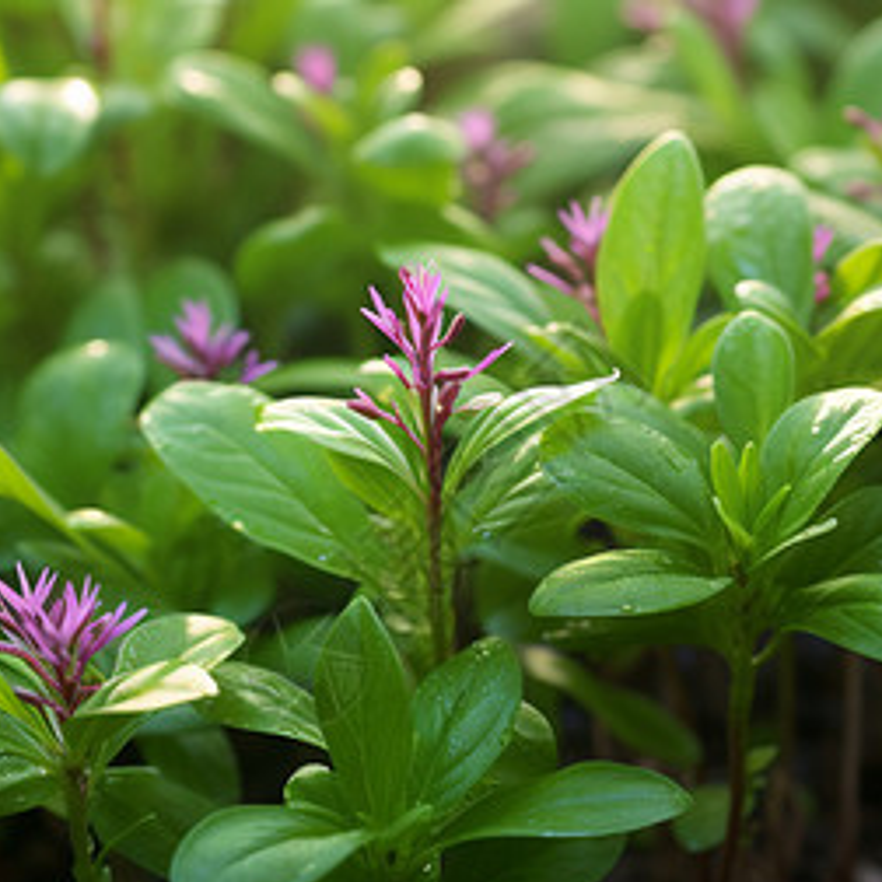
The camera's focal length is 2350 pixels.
Teleop here, how wide is the green leaf at (652, 260) so I can set the jaws?
1: 3.9 cm
2: 1.8 cm
2
How big is the green leaf at (652, 260) along its longest side?
1: 4.4 cm
2: 2.3 cm
1
Distance of the plant stem at (848, 803) from the lens?
1: 45.6 cm
2: 93.2 cm
1
Could you estimate how far the green leaf at (652, 260) is from the camera?
1: 41.6 cm
2: 22.5 cm
1
